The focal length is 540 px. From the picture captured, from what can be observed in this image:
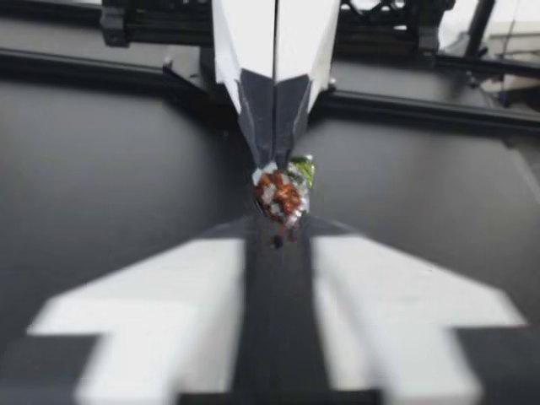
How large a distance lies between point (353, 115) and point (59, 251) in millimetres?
351

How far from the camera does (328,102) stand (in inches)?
24.30

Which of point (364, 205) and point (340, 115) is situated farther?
point (340, 115)

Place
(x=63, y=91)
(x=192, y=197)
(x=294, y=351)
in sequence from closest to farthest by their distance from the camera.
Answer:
(x=294, y=351) < (x=192, y=197) < (x=63, y=91)

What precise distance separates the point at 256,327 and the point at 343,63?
17.54 inches

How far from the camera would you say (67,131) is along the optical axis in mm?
514

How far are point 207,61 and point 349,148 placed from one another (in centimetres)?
18.4

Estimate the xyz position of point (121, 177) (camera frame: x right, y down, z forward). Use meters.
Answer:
(-0.145, -0.019, 0.473)

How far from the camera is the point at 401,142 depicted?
0.582 m

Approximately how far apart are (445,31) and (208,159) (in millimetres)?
461

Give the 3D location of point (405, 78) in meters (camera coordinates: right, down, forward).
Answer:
(0.155, -0.158, 0.705)

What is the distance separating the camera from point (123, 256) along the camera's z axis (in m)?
0.403

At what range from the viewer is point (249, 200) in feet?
1.551

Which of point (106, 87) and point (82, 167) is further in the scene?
point (106, 87)

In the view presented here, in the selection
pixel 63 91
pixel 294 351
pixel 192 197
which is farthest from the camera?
pixel 63 91

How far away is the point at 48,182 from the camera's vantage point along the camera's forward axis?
45.5cm

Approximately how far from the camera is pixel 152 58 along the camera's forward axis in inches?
25.51

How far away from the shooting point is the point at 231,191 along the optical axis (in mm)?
478

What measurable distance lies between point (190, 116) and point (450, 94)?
1.103ft

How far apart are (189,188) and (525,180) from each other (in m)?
0.343

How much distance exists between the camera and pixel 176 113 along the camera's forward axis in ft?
1.854

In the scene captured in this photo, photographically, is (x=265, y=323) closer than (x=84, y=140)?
Yes

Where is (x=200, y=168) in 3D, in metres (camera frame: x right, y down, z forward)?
(-0.080, -0.029, 0.498)
